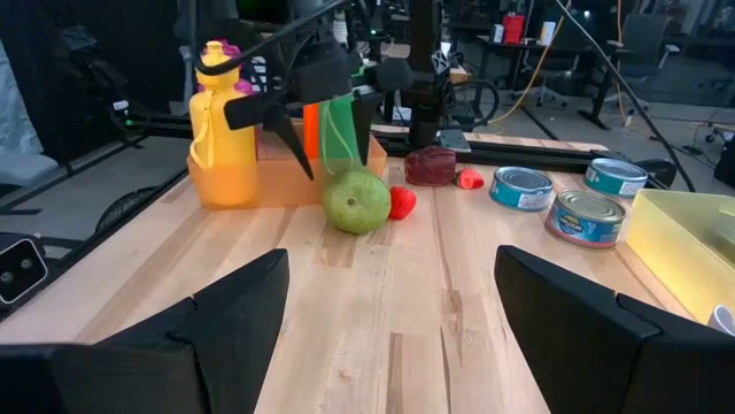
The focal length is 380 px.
Prompt: Find the green pear in the camera frame (x right, y down, z forward) and report its coordinates in mm.
Response: (-10, -7, 414)

